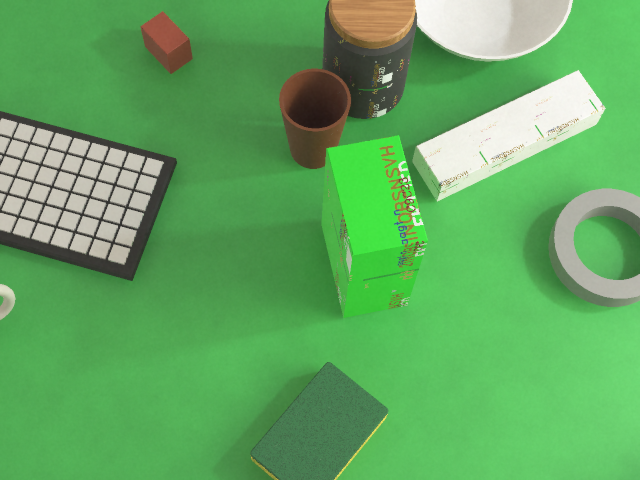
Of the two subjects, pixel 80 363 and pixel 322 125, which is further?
pixel 322 125

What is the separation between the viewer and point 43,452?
920 mm

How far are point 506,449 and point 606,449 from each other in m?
0.090

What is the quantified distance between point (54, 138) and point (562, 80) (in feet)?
1.661

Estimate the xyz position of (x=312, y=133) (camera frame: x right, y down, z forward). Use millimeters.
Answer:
(-7, -97, 944)

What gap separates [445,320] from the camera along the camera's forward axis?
3.202ft

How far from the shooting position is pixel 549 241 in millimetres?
1006

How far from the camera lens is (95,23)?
1091 millimetres

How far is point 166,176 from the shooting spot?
1.010 meters

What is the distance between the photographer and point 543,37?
1.055 metres

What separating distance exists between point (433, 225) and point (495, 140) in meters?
0.102

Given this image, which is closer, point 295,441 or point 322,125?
point 295,441

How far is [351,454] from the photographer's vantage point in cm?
90.0

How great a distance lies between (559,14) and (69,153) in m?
0.512

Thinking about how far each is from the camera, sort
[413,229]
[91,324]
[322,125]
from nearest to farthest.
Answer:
[413,229] → [91,324] → [322,125]

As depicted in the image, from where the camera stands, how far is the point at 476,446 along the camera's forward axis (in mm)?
932

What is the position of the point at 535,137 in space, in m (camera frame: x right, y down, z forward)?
(0.210, -0.100, 1.013)
